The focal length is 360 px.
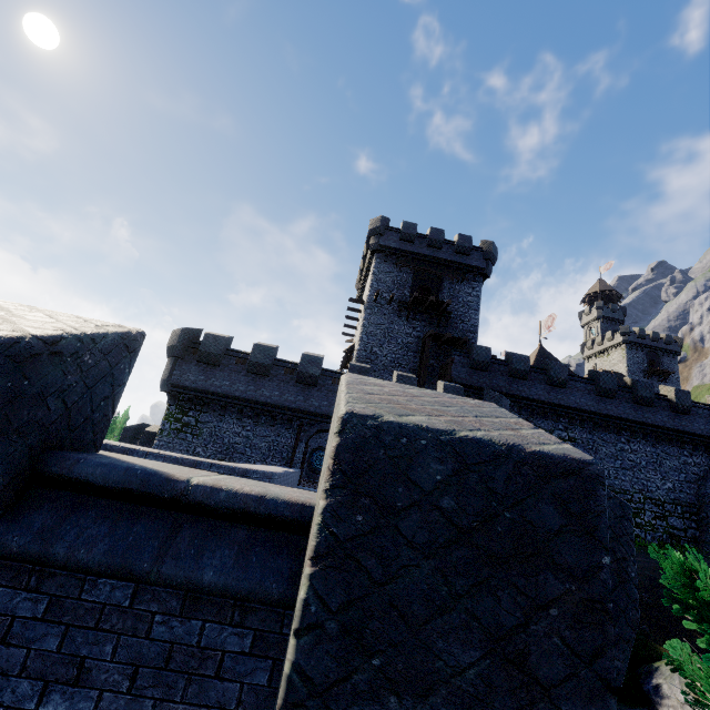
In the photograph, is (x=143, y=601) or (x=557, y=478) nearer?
(x=557, y=478)

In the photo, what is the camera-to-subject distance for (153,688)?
6.04ft

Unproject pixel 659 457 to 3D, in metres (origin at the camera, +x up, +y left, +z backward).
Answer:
(-7.61, -22.60, -26.34)

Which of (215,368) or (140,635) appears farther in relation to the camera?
(215,368)

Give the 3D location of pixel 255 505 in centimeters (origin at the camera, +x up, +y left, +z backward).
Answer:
(-88, 58, -209)

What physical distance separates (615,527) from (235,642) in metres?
4.22

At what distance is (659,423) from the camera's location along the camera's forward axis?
26.6 meters

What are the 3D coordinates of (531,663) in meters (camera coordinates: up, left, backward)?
(-1.27, -0.73, -1.46)

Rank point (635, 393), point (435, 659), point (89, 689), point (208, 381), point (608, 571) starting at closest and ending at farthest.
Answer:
point (435, 659) < point (608, 571) < point (89, 689) < point (208, 381) < point (635, 393)

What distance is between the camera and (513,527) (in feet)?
5.29

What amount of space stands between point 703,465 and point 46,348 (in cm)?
3802

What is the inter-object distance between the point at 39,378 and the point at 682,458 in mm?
36728

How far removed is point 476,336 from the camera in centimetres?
2978

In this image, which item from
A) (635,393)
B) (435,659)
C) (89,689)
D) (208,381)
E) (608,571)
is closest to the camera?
(435,659)

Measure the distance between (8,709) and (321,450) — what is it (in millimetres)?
38942

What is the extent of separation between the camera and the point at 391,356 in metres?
28.4

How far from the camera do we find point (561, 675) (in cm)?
146

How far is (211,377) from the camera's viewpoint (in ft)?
69.9

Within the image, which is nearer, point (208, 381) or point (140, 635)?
point (140, 635)

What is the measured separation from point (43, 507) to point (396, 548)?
196 centimetres

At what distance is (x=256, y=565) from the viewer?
6.40ft

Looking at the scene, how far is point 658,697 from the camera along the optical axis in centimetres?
1004

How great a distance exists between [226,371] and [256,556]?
20838 millimetres
